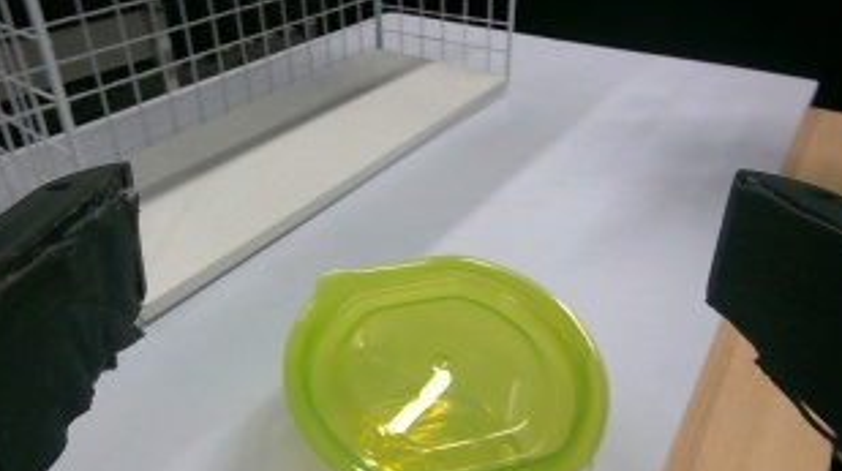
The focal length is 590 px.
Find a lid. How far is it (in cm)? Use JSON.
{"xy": [445, 377], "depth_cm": 19.4}
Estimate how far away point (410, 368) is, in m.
0.197
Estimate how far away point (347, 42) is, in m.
0.657
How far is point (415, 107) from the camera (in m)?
0.495
